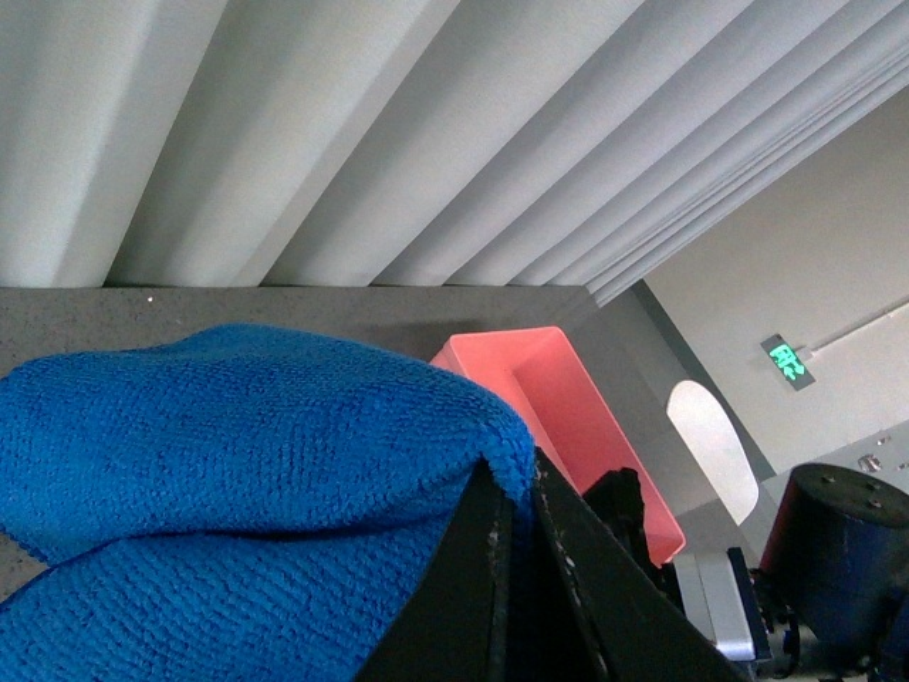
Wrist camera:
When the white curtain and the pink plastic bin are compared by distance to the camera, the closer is the white curtain.
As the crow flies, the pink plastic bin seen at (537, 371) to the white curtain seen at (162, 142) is 0.591m.
